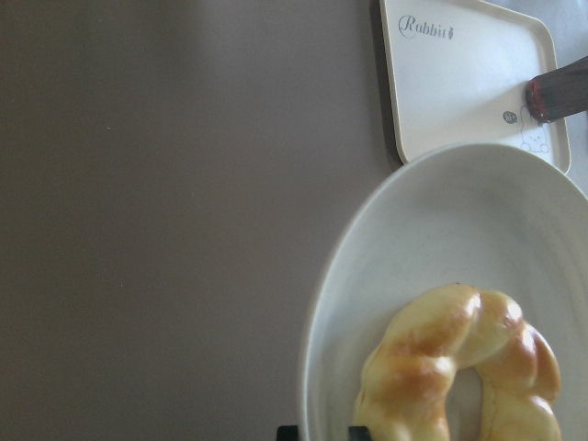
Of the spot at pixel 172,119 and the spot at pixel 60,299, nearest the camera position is the spot at pixel 60,299.
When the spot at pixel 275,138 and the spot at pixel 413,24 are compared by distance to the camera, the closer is the spot at pixel 275,138.
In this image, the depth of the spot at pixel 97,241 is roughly 300 mm.
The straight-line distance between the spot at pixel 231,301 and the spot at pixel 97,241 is 108 mm.
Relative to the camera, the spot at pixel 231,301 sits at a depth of 340 mm.
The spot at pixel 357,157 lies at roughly 418 mm from the camera.
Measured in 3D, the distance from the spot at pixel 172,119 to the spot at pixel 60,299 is 154 mm.
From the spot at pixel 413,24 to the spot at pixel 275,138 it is 232 mm.
